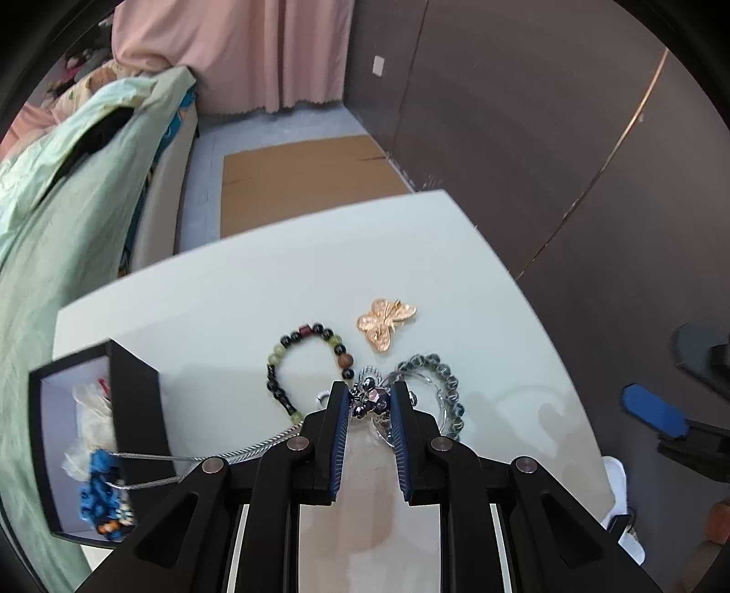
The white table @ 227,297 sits 19 cm from the camera.
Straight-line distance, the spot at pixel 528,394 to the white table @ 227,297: 23 cm.
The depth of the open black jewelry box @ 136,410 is 11 cm.
